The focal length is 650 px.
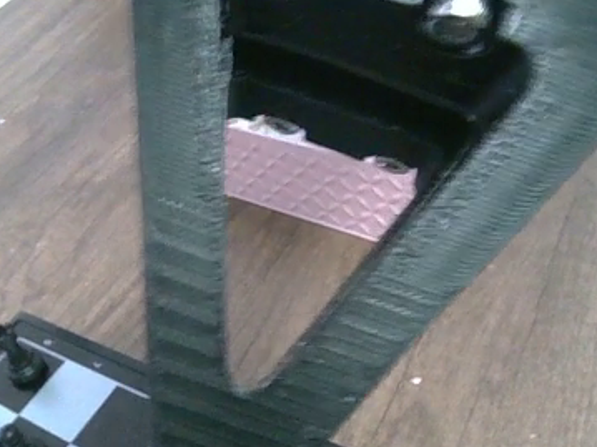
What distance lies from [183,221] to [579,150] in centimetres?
4.4

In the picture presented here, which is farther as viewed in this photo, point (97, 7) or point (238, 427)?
point (97, 7)

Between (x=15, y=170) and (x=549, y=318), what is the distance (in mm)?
345

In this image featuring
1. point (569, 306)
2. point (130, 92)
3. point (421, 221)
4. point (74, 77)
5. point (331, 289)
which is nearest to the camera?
point (421, 221)

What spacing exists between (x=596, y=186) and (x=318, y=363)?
12.16 inches

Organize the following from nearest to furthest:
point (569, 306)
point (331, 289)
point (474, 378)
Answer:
point (474, 378)
point (569, 306)
point (331, 289)

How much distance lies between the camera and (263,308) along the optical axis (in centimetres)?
31.4

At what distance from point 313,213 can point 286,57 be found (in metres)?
0.25

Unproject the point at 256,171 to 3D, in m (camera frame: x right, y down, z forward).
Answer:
(-0.023, -0.027, 0.353)

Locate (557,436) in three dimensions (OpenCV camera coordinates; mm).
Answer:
(97, 80, 247)

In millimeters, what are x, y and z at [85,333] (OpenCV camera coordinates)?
(-107, 55, 316)

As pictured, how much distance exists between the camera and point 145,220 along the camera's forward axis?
7.5 centimetres

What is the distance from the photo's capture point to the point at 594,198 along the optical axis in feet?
1.11

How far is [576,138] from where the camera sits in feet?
0.24

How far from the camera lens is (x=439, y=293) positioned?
76 mm

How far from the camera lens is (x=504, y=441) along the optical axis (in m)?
0.25

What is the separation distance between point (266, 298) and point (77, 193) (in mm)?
162

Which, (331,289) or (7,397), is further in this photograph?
(331,289)

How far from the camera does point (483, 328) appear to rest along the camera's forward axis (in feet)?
0.95

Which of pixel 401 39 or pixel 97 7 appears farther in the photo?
pixel 97 7

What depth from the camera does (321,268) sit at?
1.077 ft

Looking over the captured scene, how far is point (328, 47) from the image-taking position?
8.6 centimetres
